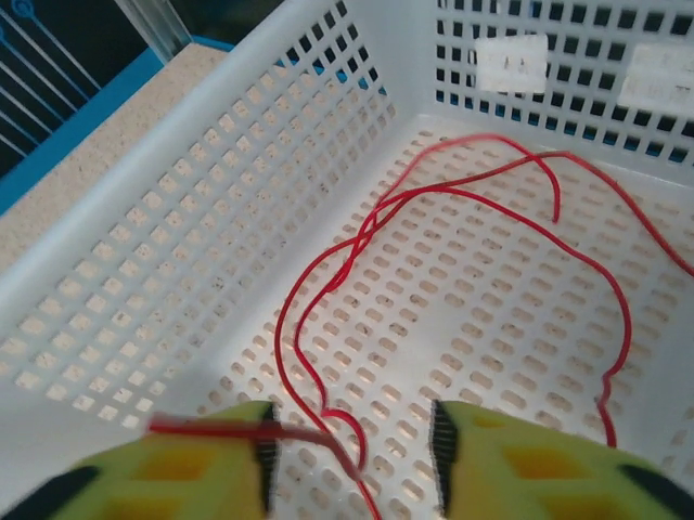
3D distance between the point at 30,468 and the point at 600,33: 31.8cm
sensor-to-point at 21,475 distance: 17.5cm
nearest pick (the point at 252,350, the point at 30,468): The point at 30,468
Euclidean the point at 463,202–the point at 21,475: 24.7cm
